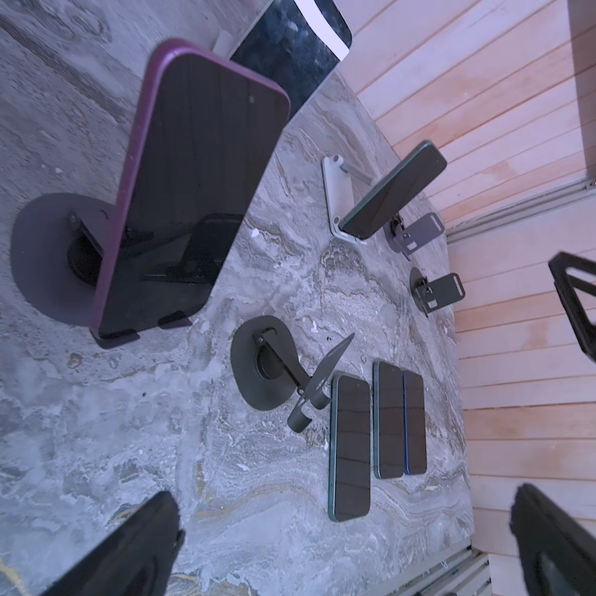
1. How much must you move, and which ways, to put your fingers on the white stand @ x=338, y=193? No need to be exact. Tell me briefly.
Looks like 0 cm to the left, 1 cm up and 44 cm forward.
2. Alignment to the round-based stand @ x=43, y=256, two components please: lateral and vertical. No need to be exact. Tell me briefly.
That's 18 cm to the left and 2 cm up.
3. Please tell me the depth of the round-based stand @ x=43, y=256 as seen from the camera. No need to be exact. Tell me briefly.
20 cm from the camera.
